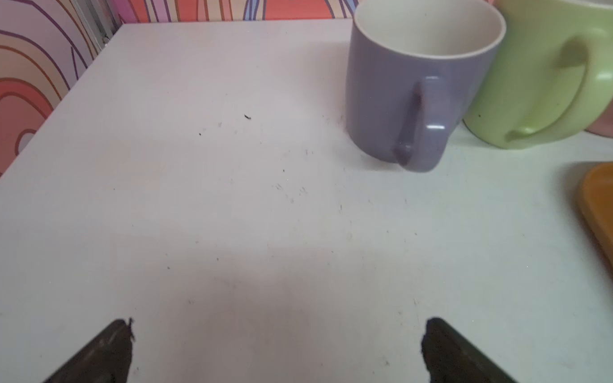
How far away from the viewer does point x=130, y=47 sit (millimeters)? Tell me briefly.
Maybe 329mm.
How far away from the viewer does point x=525, y=366 sit (millimeters)? Tell me briefly.
Maybe 162mm.
How far away from the viewer does point x=19, y=36 sit (millimeters)? Tell me briefly.
Maybe 281mm.
How far away from the viewer does point x=593, y=104 sit (millimeters)? Tell me briefly.
Maybe 154mm.
How far away from the viewer does point x=107, y=150 sit (millimeters)? Tell me briefly.
Maybe 237mm.
